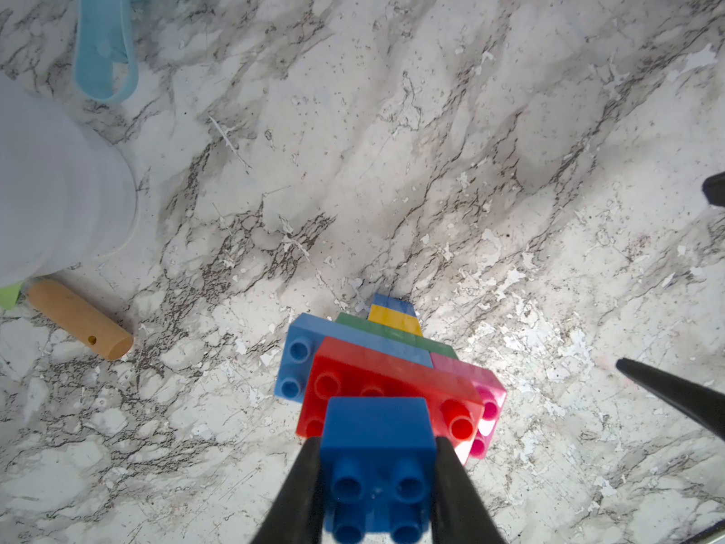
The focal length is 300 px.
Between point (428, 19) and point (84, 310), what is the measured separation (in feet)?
1.069

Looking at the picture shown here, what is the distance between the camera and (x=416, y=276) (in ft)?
0.782

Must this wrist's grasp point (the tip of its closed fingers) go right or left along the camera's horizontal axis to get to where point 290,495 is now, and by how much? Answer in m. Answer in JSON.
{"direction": "left", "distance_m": 0.018}

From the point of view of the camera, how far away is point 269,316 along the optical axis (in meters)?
0.252

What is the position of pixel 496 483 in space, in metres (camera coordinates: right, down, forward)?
(0.115, 0.170, 0.254)

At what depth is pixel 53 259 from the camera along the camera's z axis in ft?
0.627

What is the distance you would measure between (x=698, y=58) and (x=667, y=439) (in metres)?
0.268

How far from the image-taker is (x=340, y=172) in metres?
0.234

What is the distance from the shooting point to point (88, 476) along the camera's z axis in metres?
0.284

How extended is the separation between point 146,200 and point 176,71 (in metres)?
0.094

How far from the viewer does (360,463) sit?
0.071 metres

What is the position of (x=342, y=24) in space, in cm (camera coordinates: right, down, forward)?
(-1.4, -16.6, 22.1)

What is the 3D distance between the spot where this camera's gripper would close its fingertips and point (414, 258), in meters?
0.160

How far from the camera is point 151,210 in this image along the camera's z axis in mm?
249

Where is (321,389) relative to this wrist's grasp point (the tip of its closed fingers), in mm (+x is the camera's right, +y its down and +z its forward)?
(-16, -15, 8)

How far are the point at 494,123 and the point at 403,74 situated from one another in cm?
7.4

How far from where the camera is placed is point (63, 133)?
0.180m

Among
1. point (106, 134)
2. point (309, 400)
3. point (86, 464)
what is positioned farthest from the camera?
point (86, 464)

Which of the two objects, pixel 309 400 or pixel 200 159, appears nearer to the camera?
pixel 309 400

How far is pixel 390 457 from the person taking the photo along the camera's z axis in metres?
0.070

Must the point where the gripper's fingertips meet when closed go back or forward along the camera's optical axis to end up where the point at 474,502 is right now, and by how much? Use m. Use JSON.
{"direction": "back", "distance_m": 0.036}

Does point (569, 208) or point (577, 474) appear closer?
point (569, 208)

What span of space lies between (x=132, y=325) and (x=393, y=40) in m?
0.296

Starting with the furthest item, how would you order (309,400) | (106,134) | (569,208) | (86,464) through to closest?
(86,464), (106,134), (569,208), (309,400)

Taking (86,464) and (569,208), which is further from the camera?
(86,464)

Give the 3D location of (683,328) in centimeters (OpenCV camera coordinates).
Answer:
(24.9, 4.1, 22.8)

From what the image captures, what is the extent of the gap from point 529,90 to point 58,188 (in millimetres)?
303
